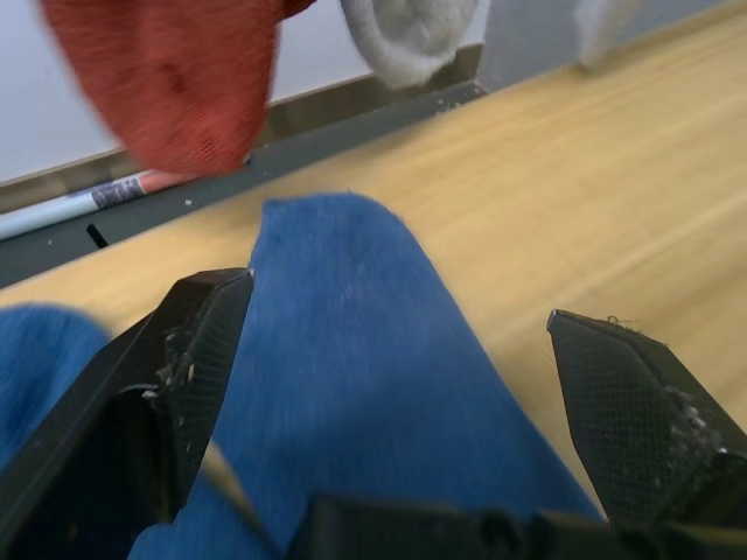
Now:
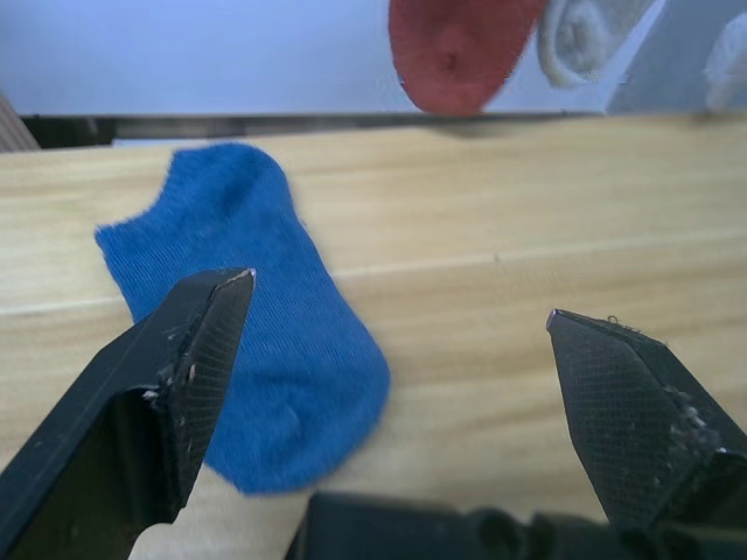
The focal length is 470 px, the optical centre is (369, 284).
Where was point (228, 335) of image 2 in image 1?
on the gripper
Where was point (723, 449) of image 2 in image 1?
on the gripper
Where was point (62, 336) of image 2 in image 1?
out of view
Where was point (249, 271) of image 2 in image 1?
on the gripper
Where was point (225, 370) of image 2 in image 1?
on the gripper
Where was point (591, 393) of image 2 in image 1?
on the gripper
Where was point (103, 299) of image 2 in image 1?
out of view
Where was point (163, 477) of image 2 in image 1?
on the gripper
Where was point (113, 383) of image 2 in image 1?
on the gripper
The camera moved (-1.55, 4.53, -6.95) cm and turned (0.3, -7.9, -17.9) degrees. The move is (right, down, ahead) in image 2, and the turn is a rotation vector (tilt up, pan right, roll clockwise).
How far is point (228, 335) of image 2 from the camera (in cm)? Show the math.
Same point in image 1: it moves with the camera, so can't triangulate
Estimated depth ≈ 8.5 cm
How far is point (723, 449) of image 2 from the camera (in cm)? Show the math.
Same point in image 1: it moves with the camera, so can't triangulate
Estimated depth ≈ 6.0 cm
